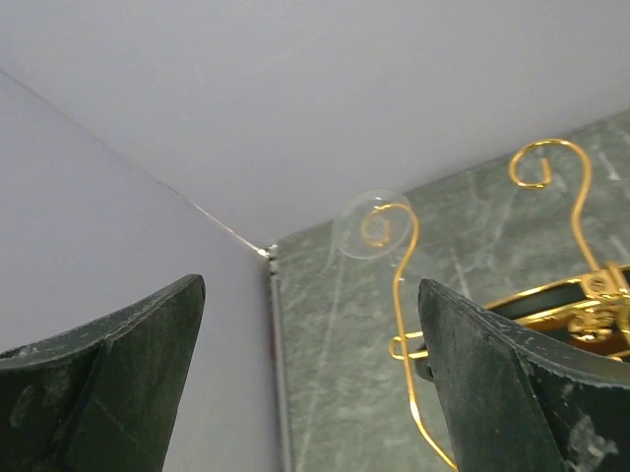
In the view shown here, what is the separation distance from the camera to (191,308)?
135mm

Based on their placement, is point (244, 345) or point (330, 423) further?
point (244, 345)

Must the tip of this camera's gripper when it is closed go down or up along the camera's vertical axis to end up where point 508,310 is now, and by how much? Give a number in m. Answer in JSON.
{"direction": "down", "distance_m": 0.023}

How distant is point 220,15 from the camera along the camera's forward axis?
35.6 cm

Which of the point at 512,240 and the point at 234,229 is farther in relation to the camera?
the point at 234,229

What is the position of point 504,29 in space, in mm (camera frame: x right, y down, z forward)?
(205, -225, 410)

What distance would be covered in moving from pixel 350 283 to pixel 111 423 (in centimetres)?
51.9

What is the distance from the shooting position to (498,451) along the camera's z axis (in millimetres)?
84

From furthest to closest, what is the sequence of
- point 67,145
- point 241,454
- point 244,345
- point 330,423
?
point 244,345 > point 330,423 > point 241,454 > point 67,145

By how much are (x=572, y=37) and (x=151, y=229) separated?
536 mm

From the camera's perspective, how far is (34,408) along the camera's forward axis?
0.200 ft

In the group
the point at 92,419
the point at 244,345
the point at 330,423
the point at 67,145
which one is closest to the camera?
the point at 92,419

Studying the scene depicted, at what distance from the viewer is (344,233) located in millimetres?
329

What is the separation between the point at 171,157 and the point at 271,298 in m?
0.294

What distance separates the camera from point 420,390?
18.95 inches

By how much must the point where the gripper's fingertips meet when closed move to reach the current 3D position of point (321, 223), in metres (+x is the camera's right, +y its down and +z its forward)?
(0.012, -0.044, 0.518)

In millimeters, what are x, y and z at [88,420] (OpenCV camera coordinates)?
(-44, 36, 75)

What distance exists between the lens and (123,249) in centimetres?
42.2

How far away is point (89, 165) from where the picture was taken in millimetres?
418

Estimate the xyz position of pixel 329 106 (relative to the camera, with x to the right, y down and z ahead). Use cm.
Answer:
(1.8, -15.9, 46.5)

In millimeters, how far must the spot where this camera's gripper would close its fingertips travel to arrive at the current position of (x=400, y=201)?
194

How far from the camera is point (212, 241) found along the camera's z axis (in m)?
0.584

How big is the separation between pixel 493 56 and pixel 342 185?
0.848 feet

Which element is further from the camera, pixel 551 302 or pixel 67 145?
pixel 67 145

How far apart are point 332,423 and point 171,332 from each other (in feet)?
1.496

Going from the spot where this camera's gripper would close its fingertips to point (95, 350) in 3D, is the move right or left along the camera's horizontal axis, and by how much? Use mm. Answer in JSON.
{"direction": "left", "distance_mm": 47}

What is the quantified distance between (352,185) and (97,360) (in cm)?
53.9
